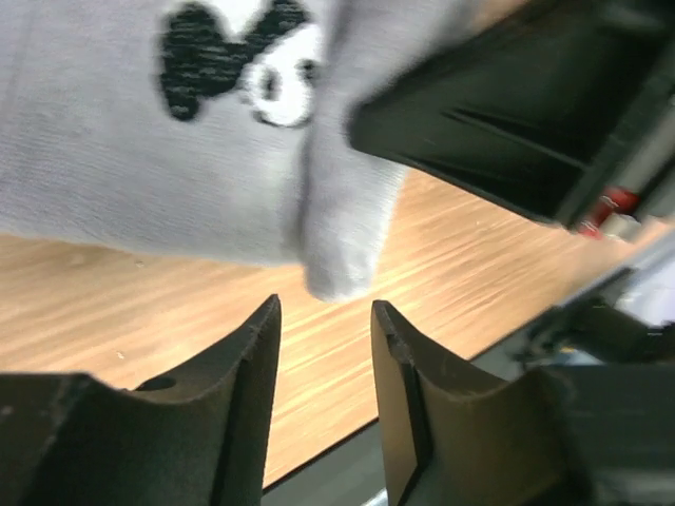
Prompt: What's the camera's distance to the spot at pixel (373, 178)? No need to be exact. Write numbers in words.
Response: sixteen centimetres

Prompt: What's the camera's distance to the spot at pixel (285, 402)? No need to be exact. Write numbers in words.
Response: twenty-five centimetres

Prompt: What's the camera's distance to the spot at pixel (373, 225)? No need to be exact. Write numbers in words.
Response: seventeen centimetres

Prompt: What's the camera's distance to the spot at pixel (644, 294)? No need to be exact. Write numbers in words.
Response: sixty-two centimetres

